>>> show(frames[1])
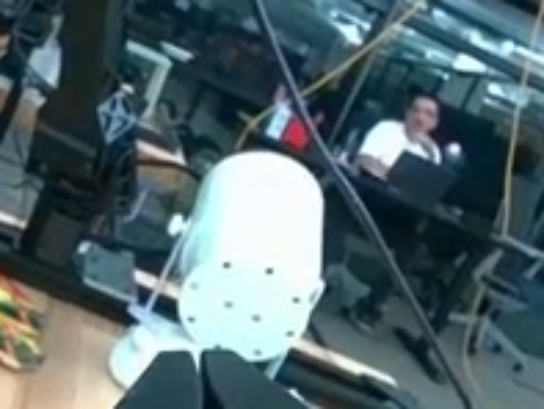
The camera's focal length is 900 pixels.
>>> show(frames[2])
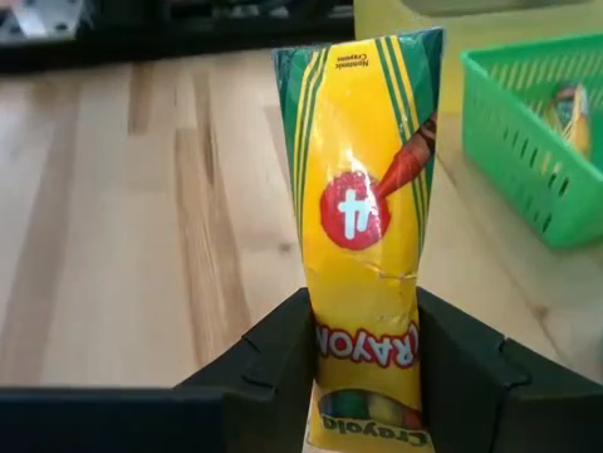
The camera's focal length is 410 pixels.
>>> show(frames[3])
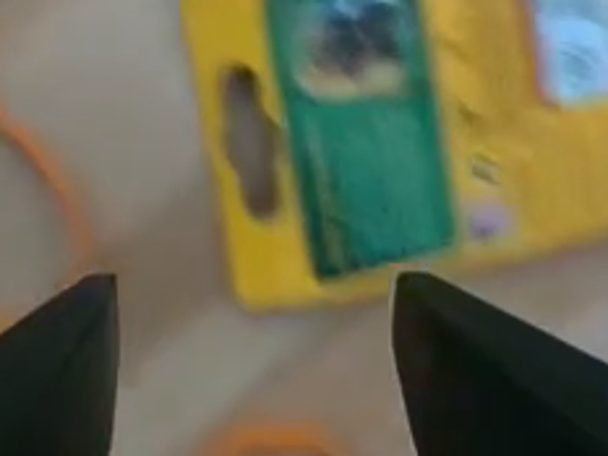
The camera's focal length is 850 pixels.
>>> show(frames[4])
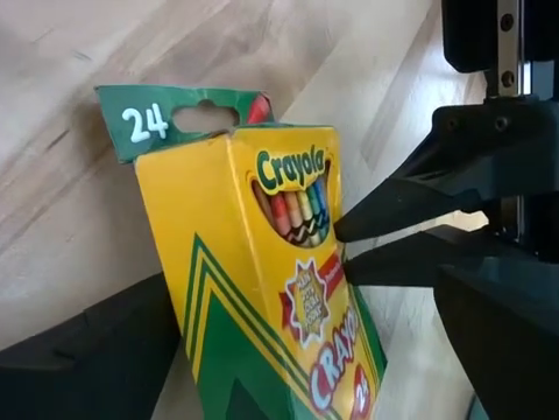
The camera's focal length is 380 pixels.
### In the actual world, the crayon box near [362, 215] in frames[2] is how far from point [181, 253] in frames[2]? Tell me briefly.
Close to 0.14 meters.

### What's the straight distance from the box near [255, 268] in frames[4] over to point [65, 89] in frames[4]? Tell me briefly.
Straight line: 0.06 meters.

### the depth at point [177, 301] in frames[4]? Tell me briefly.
It's roughly 0.09 meters from the lens.

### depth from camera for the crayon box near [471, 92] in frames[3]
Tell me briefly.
Roughly 0.18 meters from the viewpoint.

